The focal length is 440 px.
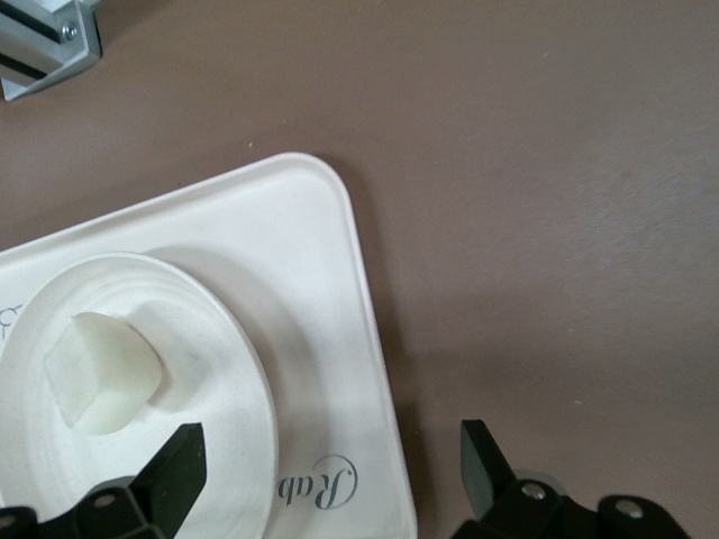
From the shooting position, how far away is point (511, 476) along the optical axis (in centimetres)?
11.4

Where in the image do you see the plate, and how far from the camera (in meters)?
(230, 376), 0.241 meters

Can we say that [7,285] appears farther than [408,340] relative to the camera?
Yes

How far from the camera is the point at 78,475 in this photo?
0.900ft

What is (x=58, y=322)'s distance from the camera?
26.5 centimetres

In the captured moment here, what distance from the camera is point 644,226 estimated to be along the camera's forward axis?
18.5cm

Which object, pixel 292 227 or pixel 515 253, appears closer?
pixel 515 253

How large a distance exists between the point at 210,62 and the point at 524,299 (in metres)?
0.222

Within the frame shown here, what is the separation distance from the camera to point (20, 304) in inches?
11.71

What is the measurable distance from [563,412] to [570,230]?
0.268 ft

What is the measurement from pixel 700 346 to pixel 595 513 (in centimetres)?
11.7

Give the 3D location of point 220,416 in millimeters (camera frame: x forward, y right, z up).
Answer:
(243, -79, -81)

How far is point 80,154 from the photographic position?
287 millimetres

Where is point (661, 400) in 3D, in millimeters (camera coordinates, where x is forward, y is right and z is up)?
(182, 126, -54)

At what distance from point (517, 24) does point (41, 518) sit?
0.389 m

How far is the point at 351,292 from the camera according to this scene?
221mm

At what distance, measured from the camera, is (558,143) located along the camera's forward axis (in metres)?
0.197

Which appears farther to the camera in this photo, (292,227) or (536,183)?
(292,227)
